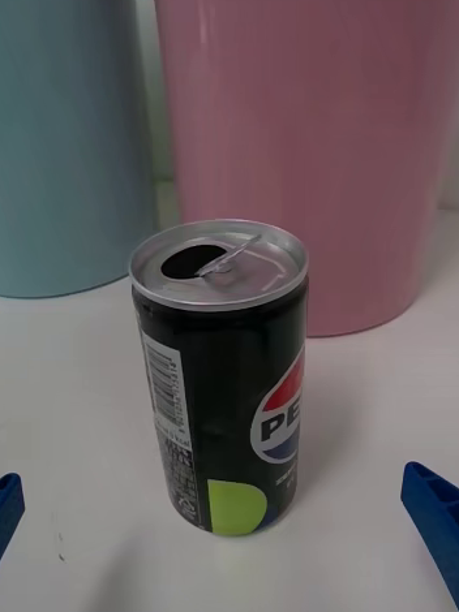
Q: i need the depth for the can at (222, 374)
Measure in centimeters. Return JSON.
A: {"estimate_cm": 14.0}
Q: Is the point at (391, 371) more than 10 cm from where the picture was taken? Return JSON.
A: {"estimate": true}
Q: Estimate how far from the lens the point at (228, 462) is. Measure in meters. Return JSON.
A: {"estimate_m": 0.161}
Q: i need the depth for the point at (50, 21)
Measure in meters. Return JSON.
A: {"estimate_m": 0.257}
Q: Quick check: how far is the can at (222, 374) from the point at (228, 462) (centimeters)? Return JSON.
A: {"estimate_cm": 3.8}
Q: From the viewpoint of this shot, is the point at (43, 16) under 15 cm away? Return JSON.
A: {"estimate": false}
